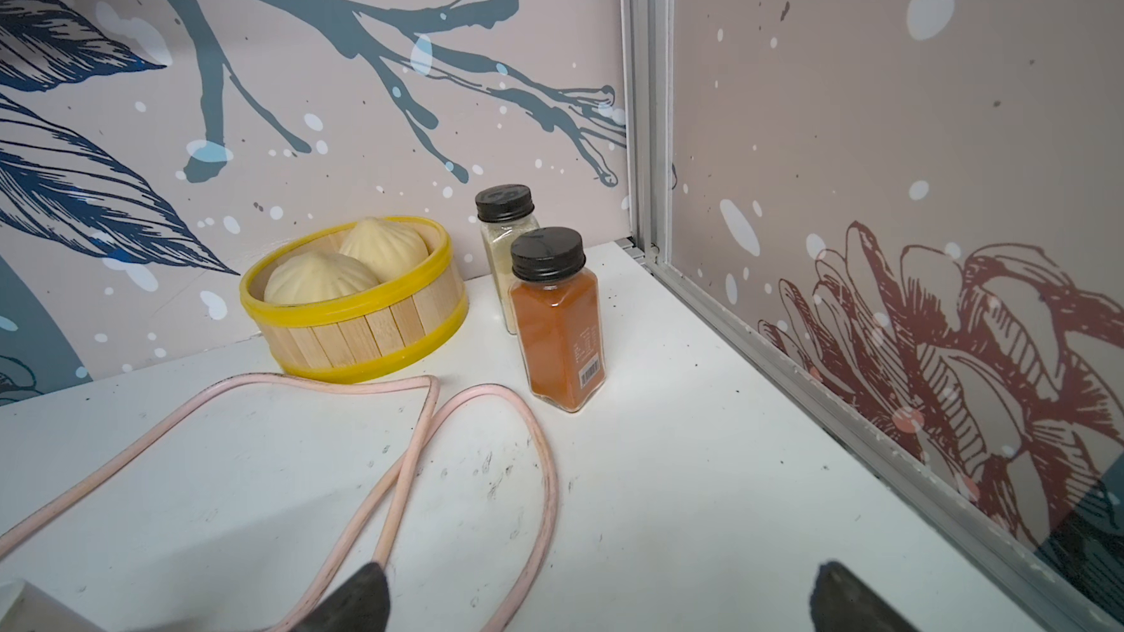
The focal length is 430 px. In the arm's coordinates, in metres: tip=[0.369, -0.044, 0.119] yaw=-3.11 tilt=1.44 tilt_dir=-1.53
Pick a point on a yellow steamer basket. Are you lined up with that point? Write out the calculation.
Yellow steamer basket: at (361, 340)
Where the gripper would land if it went straight down: below the image
Error right in the image ≈ -0.182 m
Error up in the image ≈ 0.210 m
Image right, in the arm's axes = (cos(yaw), sin(yaw)) = (cos(-3.11), sin(-3.11)) = (-1.000, -0.032)
Image up, in the arm's axes = (-sin(yaw), cos(yaw)) = (0.032, -1.000)
Move = error right × image right + error up × image up = -0.182 × (-1.000, -0.032) + 0.210 × (0.032, -1.000) = (0.189, -0.204) m
Target = tip + move = (0.369, -0.044) + (0.189, -0.204) = (0.558, -0.248) m
Distance to move = √(0.189² + (-0.204)²) = 0.278 m
Lined up (within 0.02 m)? 0.278 ≥ 0.02, so no
